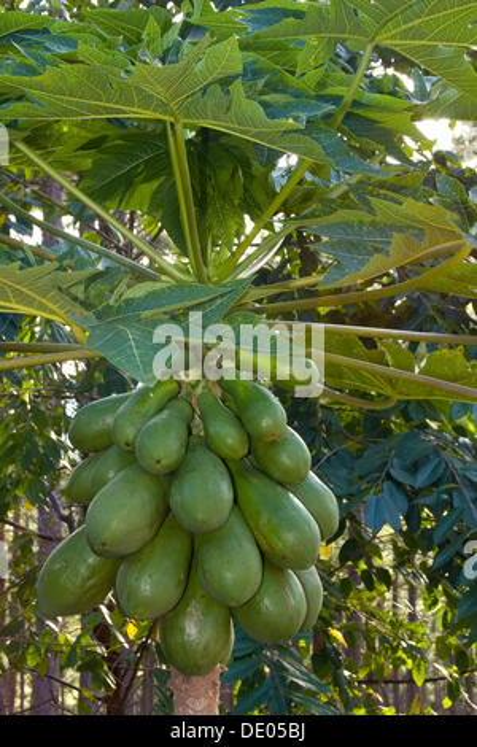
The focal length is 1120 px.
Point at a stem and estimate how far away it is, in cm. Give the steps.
Location: (298, 169)
Endpoints: (221, 277), (374, 45)
Apparent size = √((374 − 221)² + (277 − 45)²) = 278 px
Real size ≈ 51.9 cm
Distance from the camera = focal length × real size / apparent size = 1120 × 51.9 / 278 = 209.1 cm
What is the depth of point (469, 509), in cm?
288.6
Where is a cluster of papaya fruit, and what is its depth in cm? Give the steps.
Location: (194, 518)
Endpoints: (73, 420), (315, 620)
Apparent size = √((315 − 73)² + (620 − 420)²) = 314 px
Real size ≈ 52.9 cm
Distance from the camera = focal length × real size / apparent size = 1120 × 52.9 / 314 = 188.7 cm
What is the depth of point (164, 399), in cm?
199.5
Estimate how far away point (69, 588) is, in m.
1.904
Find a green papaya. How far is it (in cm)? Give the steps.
Location: (196, 631)
Endpoints: (196, 563), (196, 674)
Apparent size = 674 − 563 = 111 px
Real size ≈ 18.3 cm
Distance from the camera = focal length × real size / apparent size = 1120 × 18.3 / 111 = 184.6 cm
